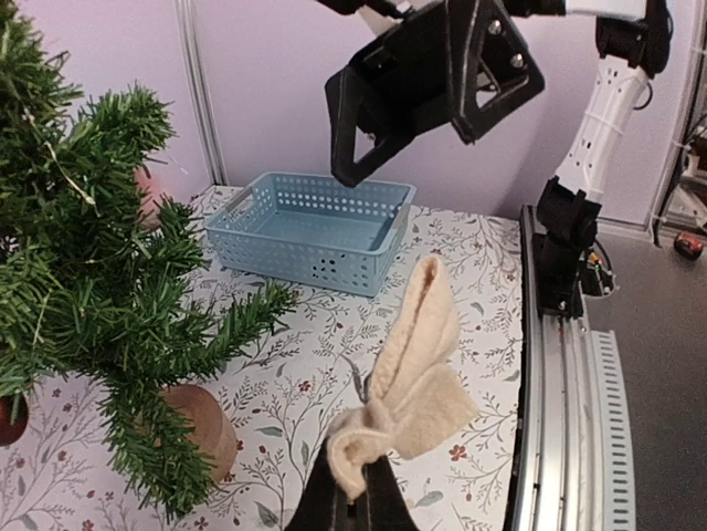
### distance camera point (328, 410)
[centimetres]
Its depth is about 38.4 centimetres.

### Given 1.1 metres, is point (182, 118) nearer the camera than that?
Yes

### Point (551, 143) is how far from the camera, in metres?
It's roughly 0.619 metres from the lens.

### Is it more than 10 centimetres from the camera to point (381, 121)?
Yes

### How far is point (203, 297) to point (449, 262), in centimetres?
That's roughly 38.4 centimetres.

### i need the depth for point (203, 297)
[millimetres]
The depth is 544 millimetres.

